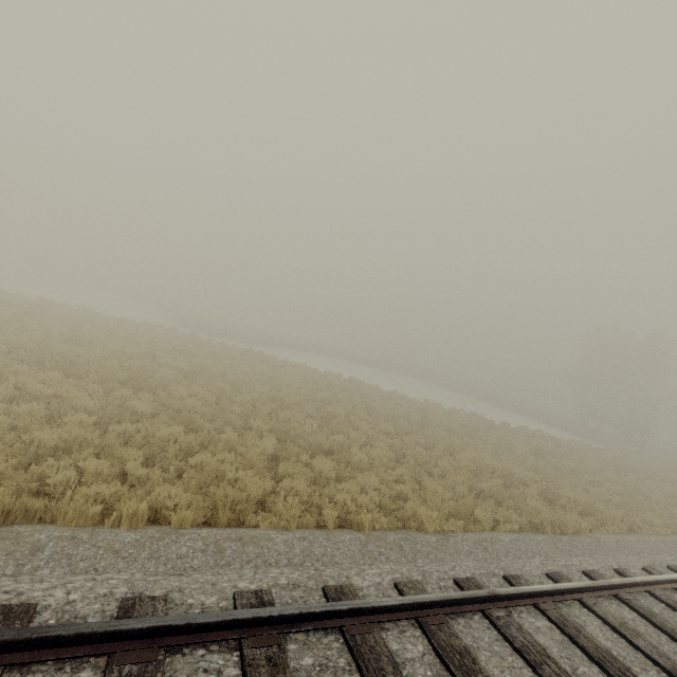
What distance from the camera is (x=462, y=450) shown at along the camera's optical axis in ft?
47.5

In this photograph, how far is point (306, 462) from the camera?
938 cm

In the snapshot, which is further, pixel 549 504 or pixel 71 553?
pixel 549 504

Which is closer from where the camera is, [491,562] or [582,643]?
[582,643]

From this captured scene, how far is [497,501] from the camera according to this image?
380 inches

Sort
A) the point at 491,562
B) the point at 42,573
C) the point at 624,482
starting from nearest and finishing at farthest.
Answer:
the point at 42,573 < the point at 491,562 < the point at 624,482

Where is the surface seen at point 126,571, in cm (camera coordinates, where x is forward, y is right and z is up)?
(382, -239, -263)

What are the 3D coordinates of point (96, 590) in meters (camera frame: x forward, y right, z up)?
(3.34, -2.38, -2.49)

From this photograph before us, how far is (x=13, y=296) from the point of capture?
2070cm

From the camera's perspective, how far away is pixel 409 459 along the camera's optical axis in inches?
434

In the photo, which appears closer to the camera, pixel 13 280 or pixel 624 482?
pixel 624 482

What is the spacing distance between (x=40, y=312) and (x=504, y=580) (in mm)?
22789

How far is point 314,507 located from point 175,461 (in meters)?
3.11

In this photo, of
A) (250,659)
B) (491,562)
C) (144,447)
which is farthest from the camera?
(144,447)

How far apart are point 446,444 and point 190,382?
36.1 ft

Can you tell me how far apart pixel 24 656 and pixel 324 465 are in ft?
19.2

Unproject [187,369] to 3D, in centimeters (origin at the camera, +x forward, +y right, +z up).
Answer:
(1463, -652, -135)

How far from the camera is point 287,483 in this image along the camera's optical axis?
691 cm

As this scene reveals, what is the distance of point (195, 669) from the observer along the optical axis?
289 centimetres

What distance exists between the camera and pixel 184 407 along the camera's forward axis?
33.5 ft

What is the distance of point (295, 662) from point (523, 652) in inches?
110
